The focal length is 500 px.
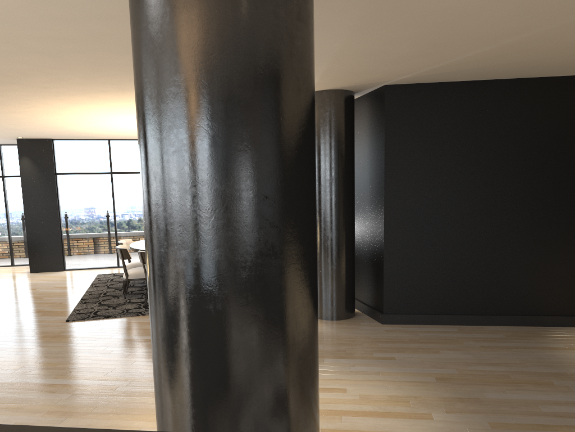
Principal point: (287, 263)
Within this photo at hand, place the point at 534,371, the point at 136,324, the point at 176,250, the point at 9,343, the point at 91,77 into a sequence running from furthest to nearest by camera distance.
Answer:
the point at 136,324 > the point at 9,343 > the point at 91,77 > the point at 534,371 > the point at 176,250

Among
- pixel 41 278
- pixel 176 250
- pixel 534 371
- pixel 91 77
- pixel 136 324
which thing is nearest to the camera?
pixel 176 250

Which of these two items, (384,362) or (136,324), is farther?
(136,324)

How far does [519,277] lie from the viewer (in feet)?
18.4

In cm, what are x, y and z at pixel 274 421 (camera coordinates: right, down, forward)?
(-6, 73, 229)

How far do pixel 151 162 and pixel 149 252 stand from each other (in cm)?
38

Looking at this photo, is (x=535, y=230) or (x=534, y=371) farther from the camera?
(x=535, y=230)

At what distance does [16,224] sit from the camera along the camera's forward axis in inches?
446

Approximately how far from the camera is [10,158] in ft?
36.5

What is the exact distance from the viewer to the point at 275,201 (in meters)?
2.16

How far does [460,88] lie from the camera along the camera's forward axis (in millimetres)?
5408

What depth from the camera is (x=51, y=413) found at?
3707mm

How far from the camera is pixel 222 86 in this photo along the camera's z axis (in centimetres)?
198

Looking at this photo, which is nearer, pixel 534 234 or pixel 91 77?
pixel 91 77

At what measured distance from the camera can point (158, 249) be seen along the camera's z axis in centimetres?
209

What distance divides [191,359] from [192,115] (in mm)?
1011

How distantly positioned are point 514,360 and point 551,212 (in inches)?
74.3

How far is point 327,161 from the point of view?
584 cm

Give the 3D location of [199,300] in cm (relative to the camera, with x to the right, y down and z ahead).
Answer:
(-37, 16, 208)

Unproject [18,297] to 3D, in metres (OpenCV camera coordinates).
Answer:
(-4.31, 0.54, 7.94)

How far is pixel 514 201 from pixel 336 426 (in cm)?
353

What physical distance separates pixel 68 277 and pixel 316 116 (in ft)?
20.8

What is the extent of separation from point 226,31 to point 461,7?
6.41ft
